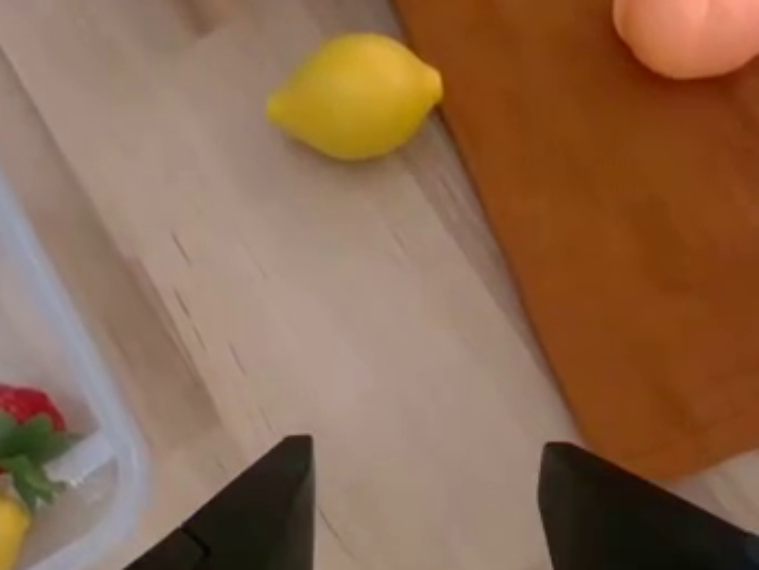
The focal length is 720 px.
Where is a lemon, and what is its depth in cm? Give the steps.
Position in the image: (362, 91)
Endpoints: (312, 144), (407, 49)
Size in the image = √((407 − 312)² + (144 − 49)²) = 134 px
Physical size ≈ 4.7 cm
Depth = focal length × physical size / size in the image = 720 × 4.7 / 134 = 25.3 cm
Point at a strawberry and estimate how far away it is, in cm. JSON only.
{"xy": [14, 434], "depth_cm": 23.9}
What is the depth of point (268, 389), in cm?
27.1
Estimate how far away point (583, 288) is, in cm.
26.9
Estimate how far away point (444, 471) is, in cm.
26.5
